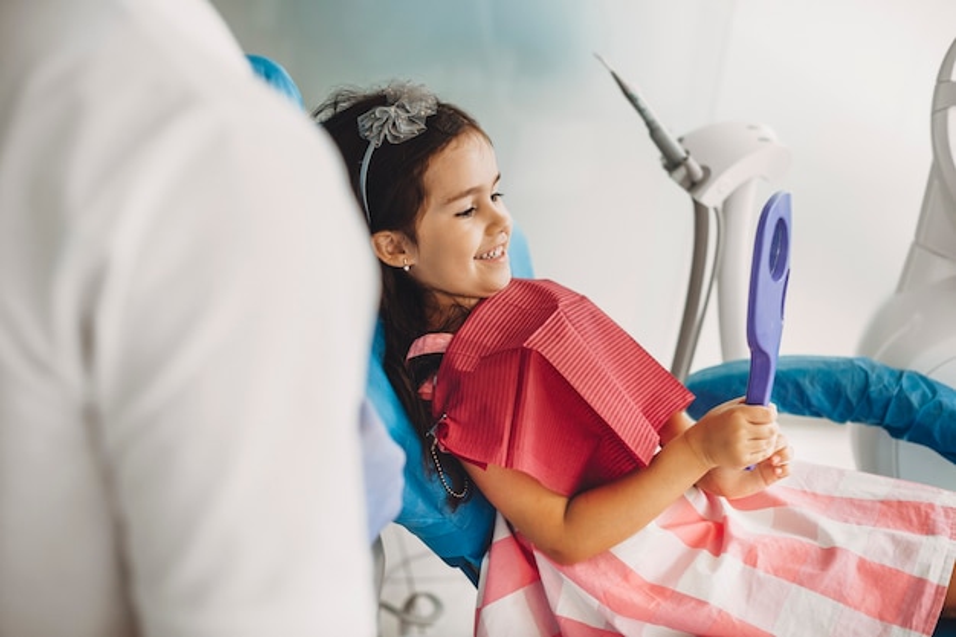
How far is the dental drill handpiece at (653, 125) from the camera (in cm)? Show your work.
Edge pixels: (594, 53), (704, 179)
Actual span ≈ 26.1 cm
Apparent span = sqrt((704 - 594)^2 + (179 - 53)^2) = 167 px
Focal length ≈ 900 px
Depth = focal length * actual span / apparent span = 900 * 26.1 / 167 = 140.7 cm
